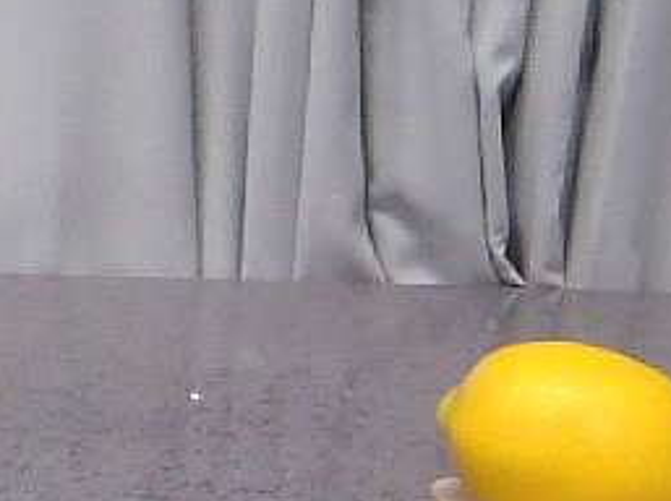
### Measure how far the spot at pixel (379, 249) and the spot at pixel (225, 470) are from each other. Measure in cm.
33.1

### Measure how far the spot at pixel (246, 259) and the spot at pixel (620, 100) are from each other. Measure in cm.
24.9

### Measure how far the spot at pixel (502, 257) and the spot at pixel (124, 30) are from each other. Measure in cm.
27.4

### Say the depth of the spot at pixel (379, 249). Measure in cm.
82.1

